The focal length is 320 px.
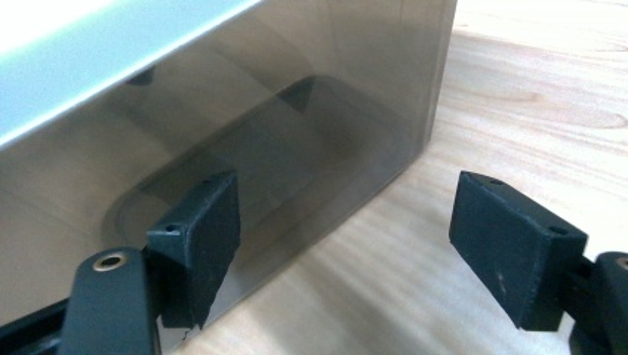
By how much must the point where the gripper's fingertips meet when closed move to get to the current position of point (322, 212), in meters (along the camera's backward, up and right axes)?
(-0.039, -0.010, -0.005)

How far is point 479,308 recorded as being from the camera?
0.419ft

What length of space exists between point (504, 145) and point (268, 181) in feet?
0.45

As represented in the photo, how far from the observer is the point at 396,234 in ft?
0.51

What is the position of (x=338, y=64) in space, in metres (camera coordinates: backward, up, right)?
(-0.091, 0.032, 0.007)

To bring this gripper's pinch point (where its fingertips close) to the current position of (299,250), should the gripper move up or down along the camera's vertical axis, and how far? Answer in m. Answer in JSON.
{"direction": "down", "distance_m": 0.030}

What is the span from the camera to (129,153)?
70 millimetres

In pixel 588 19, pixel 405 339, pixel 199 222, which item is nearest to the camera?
pixel 199 222

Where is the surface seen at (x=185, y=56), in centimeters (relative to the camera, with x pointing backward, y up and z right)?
(-6.6, 2.5, -2.6)

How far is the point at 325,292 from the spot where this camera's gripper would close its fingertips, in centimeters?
5.7

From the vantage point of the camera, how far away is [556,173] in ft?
0.51

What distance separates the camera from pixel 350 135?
4.64 inches

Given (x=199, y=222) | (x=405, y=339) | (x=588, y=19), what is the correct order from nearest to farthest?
(x=199, y=222), (x=405, y=339), (x=588, y=19)

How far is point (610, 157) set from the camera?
0.503 ft

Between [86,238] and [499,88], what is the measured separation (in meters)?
0.22

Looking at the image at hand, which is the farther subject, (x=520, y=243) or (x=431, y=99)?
(x=431, y=99)

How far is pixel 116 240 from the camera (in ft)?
0.26

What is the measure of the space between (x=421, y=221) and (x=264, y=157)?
0.10 metres

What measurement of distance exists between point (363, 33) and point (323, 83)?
0.058ft

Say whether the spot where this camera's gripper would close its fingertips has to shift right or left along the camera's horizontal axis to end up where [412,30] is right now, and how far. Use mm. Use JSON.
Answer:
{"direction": "right", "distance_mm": 22}

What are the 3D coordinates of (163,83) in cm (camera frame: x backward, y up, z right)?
(-6.6, 1.9, -3.1)

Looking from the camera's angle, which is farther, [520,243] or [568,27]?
[568,27]

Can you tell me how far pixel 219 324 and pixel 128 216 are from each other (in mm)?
93

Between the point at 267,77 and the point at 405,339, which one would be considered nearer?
the point at 267,77

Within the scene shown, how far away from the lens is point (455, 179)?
16.6 cm

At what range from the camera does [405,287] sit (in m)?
0.14

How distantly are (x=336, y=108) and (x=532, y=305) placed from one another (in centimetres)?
7.1
